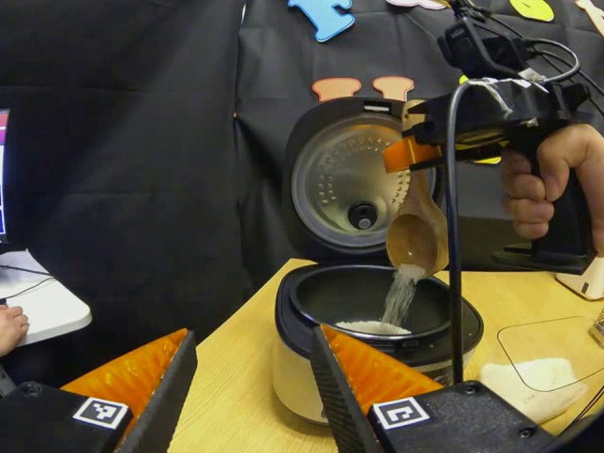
Question: Is it the case that the surface at (434, 16) lies farther from the camera than the small white desk at pixel (38, 318)? Answer in JSON.
Answer: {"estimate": true}

Question: What's the z-distance of the surface at (474, 335) from the camera, in m? Answer in JSON.
Answer: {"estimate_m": 0.216}

Question: How much distance separates the camera from the round light-wood table at pixel (235, 430), in m? Answer in JSON.
Answer: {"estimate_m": 0.242}

Question: Quick one: depth of the surface at (65, 251), in m? Answer in JSON.
Answer: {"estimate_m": 0.651}

Question: Along the viewing direction, how far away is the surface at (193, 270), in m? Answer in JSON.
Answer: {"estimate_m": 0.951}

Question: Distance from camera to the surface at (346, 72): does it exceed 1 metre? Answer in JSON.
Answer: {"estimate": false}

Question: At what distance from the camera does the surface at (262, 113) appear, in m? Answer in JSON.
Answer: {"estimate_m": 0.887}

Question: what depth is the surface at (203, 320) at
In m, please. Answer in JSON.
Answer: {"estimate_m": 1.030}

